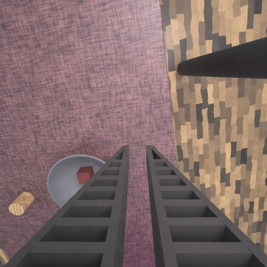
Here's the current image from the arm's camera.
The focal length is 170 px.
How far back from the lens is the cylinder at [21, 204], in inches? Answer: Approximately 16.2 in.
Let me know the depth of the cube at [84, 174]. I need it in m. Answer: 0.383 m from the camera.
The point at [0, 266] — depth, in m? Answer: 1.783 m.
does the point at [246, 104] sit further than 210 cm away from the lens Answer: no
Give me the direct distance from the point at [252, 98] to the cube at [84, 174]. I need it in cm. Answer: approx 123.4 cm
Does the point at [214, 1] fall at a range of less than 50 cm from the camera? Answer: no
